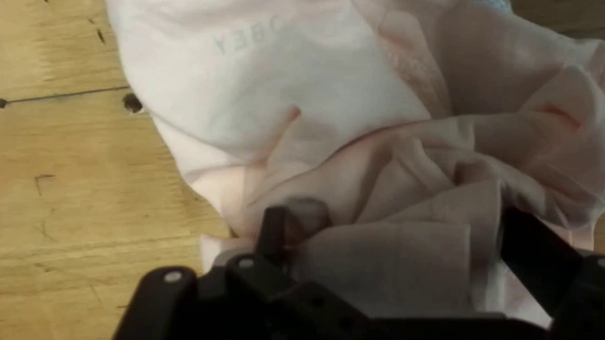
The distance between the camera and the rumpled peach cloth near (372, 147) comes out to 145mm.
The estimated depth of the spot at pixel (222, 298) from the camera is 112mm.
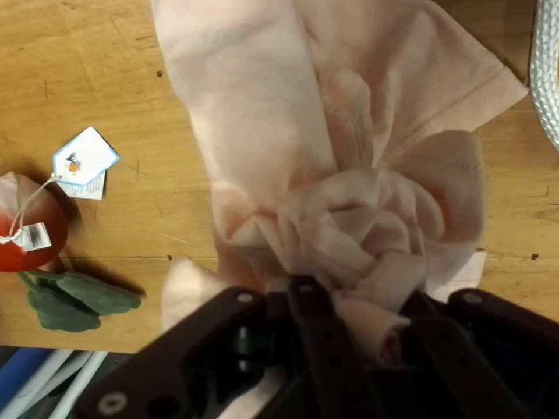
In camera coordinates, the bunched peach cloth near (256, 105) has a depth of 165mm.
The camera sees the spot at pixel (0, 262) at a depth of 315mm.
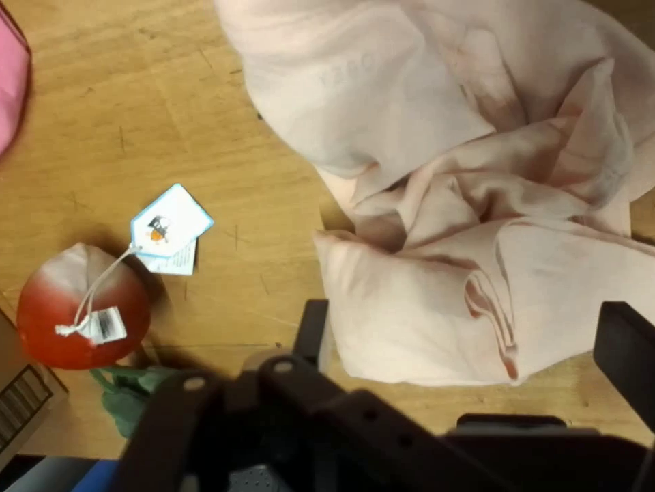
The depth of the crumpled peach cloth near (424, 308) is 215mm.
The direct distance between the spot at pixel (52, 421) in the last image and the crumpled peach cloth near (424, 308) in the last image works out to 451mm.
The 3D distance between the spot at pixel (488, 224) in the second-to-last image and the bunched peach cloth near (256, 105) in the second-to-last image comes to 225mm.
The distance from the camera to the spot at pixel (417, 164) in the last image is 198mm.
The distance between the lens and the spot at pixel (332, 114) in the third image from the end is 139mm.
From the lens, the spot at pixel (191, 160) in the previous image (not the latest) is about 320mm away.
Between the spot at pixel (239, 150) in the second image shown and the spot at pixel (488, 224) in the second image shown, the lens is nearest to the spot at pixel (239, 150) in the second image shown.
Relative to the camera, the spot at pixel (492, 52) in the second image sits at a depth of 249mm.
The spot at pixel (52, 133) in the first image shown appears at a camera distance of 212mm.
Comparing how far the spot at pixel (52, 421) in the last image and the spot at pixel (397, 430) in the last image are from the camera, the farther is the spot at pixel (52, 421) in the last image.
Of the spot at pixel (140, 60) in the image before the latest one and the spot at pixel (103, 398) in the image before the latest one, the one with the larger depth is the spot at pixel (140, 60) in the image before the latest one.
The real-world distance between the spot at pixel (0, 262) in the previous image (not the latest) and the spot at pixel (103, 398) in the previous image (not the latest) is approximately 295mm.
